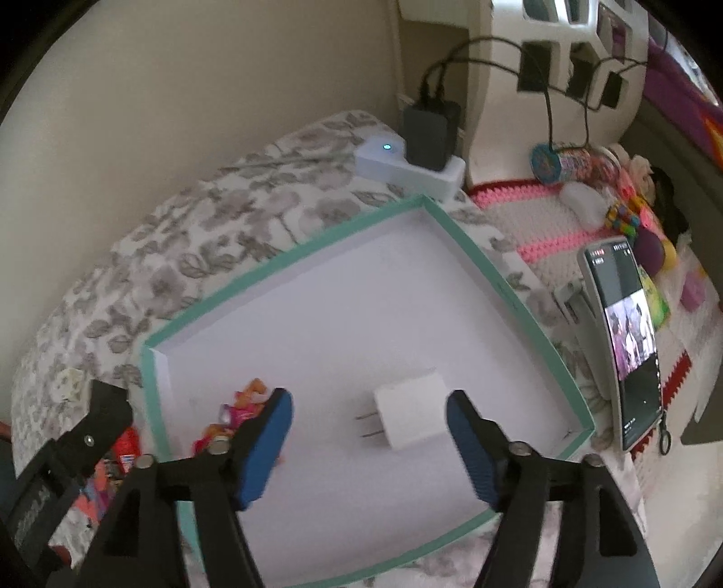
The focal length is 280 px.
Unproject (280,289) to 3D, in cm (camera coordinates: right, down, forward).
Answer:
(-7.3, -2.4, 22.7)

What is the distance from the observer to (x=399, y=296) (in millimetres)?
213

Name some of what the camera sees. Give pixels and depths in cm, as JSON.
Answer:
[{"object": "white charger", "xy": [410, 417], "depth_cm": 15.0}, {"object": "shallow box", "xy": [475, 253], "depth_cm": 19.7}]

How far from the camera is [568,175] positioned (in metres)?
0.232

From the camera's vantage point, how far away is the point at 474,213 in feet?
0.802

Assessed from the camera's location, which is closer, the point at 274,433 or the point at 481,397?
the point at 274,433

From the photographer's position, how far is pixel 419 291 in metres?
0.212

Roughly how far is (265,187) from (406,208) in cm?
18.6

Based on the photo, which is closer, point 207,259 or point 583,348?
point 583,348

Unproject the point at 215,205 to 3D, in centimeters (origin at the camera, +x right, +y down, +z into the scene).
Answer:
(-19.6, -14.7, 30.1)

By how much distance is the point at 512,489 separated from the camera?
0.189 ft

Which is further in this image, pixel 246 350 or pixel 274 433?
pixel 246 350

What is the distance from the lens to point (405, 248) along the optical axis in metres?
0.230

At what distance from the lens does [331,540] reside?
0.144 metres

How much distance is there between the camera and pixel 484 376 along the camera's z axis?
179 mm

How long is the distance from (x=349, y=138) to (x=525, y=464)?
39.5 centimetres

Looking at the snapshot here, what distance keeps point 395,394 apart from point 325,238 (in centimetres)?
13.3

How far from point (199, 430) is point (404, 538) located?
0.580 ft
